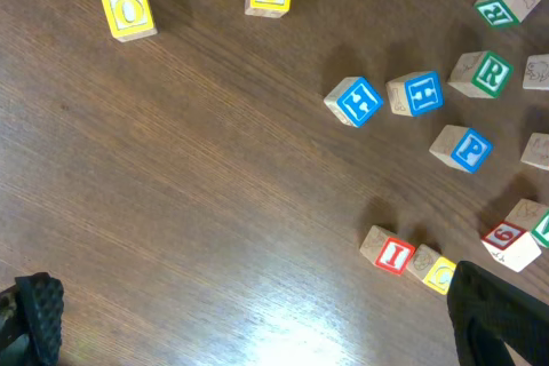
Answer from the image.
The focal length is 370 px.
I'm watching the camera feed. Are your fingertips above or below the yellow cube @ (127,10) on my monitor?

In the picture, the fingertips are below the yellow cube @ (127,10).

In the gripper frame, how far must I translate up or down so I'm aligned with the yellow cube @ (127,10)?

The up/down offset of the yellow cube @ (127,10) from the tool axis, in the tool frame, is 5.2 centimeters up.

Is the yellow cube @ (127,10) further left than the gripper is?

Yes.

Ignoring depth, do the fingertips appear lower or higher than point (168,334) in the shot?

The fingertips are higher in the shot.

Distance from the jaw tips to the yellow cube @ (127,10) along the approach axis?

The gripper's remaining advance to be level with the yellow cube @ (127,10) is 21.2 centimeters.

